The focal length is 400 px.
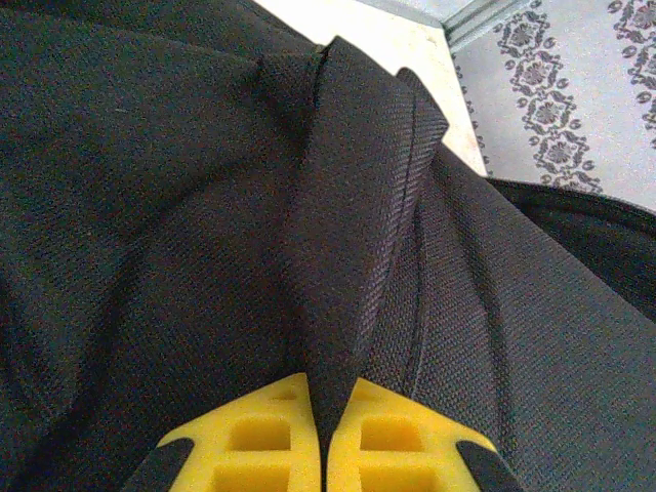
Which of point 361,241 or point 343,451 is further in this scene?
point 361,241

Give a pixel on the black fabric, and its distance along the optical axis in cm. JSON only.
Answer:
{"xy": [349, 205], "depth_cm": 8.6}

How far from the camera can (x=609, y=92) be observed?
520 millimetres

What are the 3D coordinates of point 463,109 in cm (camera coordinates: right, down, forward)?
(20.0, -19.6, 56.2)

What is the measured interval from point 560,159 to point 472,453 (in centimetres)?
62.8

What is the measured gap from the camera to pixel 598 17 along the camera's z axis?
1.688 ft

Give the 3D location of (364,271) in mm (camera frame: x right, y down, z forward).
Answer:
(8, 4, 79)

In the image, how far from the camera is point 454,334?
0.337 feet

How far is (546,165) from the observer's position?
589mm

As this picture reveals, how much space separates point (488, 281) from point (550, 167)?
568mm

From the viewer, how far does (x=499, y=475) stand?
0.055 metres

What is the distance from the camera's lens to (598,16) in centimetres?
51.4

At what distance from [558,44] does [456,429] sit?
25.67 inches

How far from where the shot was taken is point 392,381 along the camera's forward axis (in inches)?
3.57

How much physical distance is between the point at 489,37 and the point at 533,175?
22.3 cm

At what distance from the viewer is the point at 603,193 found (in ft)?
1.786

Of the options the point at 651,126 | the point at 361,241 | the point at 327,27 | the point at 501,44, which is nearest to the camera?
the point at 361,241

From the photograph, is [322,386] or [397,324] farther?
[397,324]
